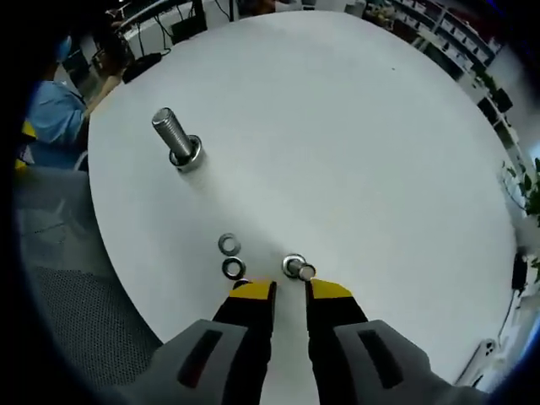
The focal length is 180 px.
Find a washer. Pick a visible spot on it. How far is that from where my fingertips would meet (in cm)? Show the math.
Where the fingertips would meet: pixel (298, 274), depth ≈ 12.8 cm
Washer: pixel (225, 236), depth ≈ 14.2 cm
Forward = object depth − fingertip depth = 14.2 − 12.8 = 1.4 cm
Right of the fingertips ≈ -5.9 cm
Down from the fingertips ≈ -2.6 cm
Straight-line distance = √(forward² + right² + down²) = √(1.4² + (-5.9)² + (-2.6)²) = 6.6 cm
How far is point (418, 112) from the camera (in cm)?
21.6
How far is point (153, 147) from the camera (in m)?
0.17
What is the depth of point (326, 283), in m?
0.10
